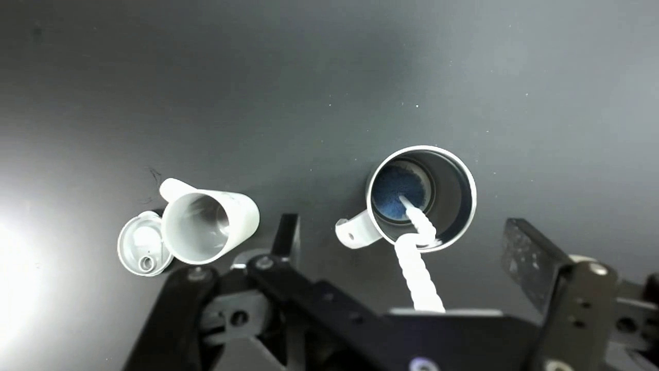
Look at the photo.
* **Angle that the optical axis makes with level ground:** 84 deg
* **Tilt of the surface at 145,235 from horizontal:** 3 deg
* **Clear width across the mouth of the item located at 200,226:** 7.7cm
